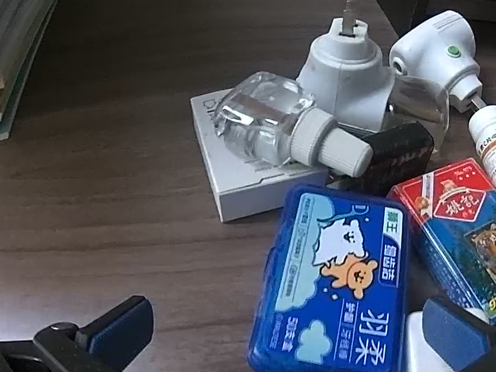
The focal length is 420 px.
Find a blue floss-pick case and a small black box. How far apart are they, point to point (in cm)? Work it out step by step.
Blue floss-pick case: pixel (330, 286), depth ~ 16.3 cm
Small black box: pixel (395, 152), depth ~ 20.7 cm
Gap across the image ~ 7.0 cm
Depth gap = 20.7 - 16.3 = 4.4 cm
Straight-line distance = sqrt(gap across the image**2 + depth gap**2) = sqrt(7.0**2 + 4.4**2) = 8.3 cm
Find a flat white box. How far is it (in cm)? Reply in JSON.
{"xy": [235, 180], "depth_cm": 20.2}
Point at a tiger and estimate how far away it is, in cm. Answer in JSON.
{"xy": [476, 242], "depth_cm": 19.3}
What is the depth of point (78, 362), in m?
0.077
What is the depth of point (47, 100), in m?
0.278
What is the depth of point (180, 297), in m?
0.194
